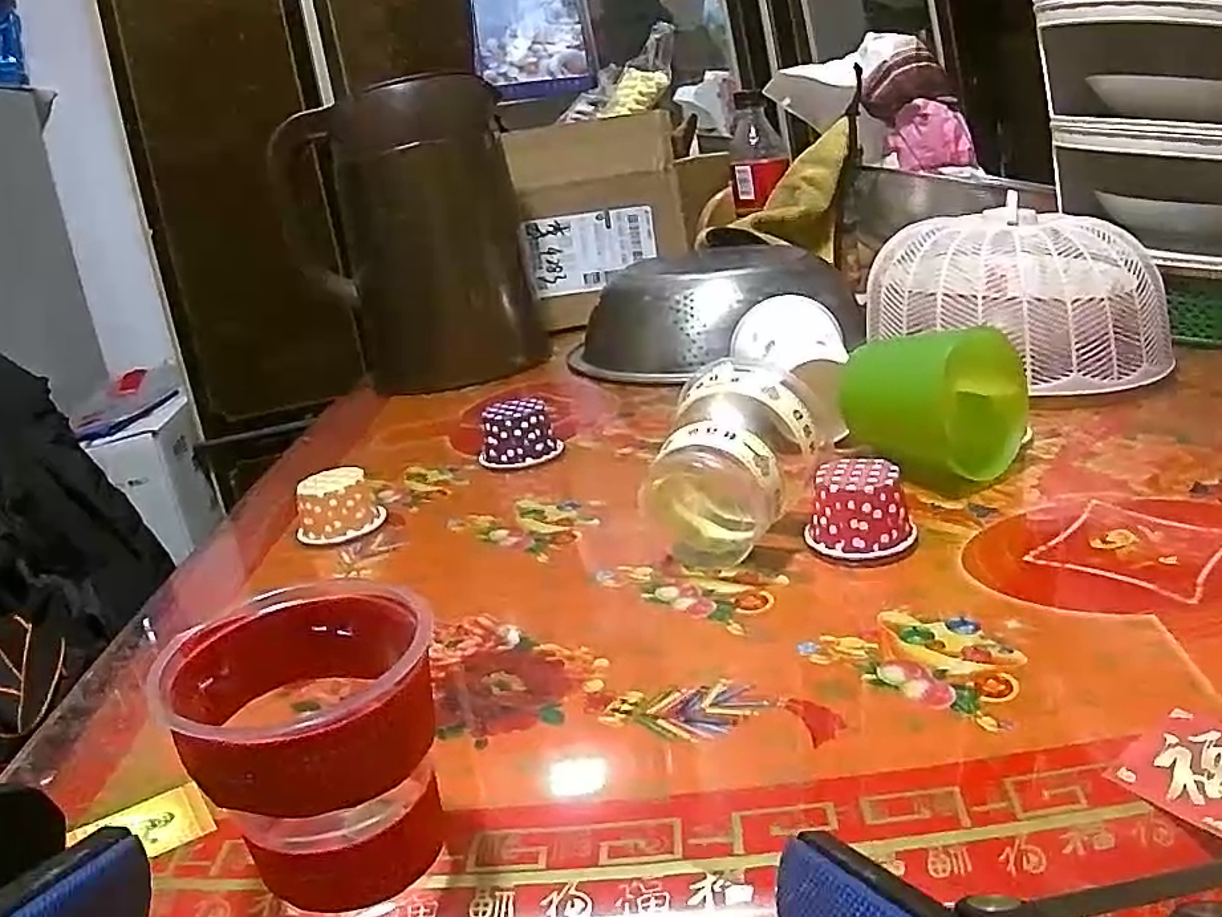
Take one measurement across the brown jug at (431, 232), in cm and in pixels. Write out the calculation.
Physical size: about 18.7 cm
Opposite edges: (295, 260), (519, 214)
Size in the image = sqrt((519 - 295)^2 + (260 - 214)^2) = 229 px
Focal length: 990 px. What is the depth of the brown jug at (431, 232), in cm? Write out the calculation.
Distance = focal length * physical size / size in the image = 990 * 18.7 / 229 = 80.8 cm
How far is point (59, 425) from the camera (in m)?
1.216
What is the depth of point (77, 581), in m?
1.192
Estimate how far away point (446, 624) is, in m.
0.415
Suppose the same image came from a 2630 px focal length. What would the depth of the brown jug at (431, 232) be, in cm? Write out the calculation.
Distance = focal length * physical size / size in the image = 2630 * 18.7 / 229 = 214.8 cm
